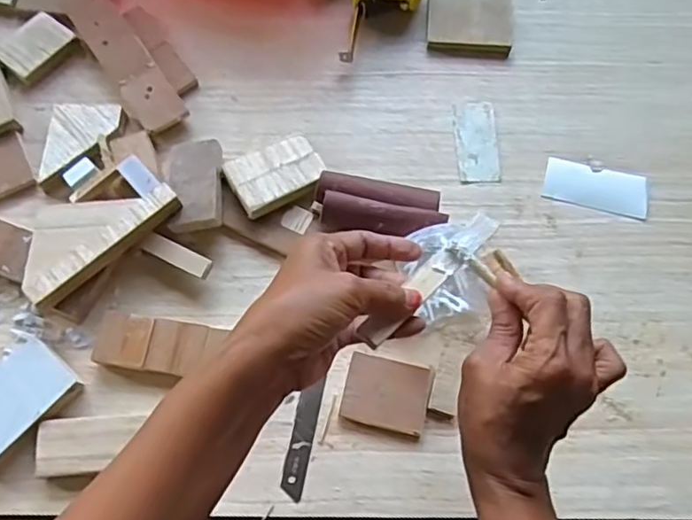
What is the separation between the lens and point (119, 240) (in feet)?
1.62

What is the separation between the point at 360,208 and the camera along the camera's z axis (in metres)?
0.49

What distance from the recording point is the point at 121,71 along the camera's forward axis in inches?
22.41

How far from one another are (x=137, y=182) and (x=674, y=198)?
0.46m

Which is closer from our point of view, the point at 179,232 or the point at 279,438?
the point at 279,438

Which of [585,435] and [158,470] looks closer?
[158,470]

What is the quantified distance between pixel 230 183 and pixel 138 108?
12.0 cm

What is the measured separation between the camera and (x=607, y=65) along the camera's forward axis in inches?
22.97

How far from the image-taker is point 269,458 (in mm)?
467

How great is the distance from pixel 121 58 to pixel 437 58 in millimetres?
298

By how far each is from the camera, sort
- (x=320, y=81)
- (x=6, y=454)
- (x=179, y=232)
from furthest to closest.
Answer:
(x=320, y=81) → (x=179, y=232) → (x=6, y=454)

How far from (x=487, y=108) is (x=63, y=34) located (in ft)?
1.33

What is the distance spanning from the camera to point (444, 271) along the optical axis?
378 mm

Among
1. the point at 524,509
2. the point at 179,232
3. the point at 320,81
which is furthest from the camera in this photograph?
the point at 320,81

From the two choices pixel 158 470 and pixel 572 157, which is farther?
pixel 572 157

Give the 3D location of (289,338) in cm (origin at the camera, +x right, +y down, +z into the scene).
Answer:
(-2.8, 3.9, 31.3)

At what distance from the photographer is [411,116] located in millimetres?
571

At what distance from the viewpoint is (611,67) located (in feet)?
1.91

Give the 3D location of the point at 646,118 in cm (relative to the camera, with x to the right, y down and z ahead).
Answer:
(27.4, -12.9, 56.1)

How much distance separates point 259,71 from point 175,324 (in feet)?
0.84

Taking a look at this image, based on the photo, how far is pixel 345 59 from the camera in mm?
577

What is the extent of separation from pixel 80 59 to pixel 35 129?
0.258 feet

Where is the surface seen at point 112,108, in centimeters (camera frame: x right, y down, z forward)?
(-21.2, -13.8, 56.0)
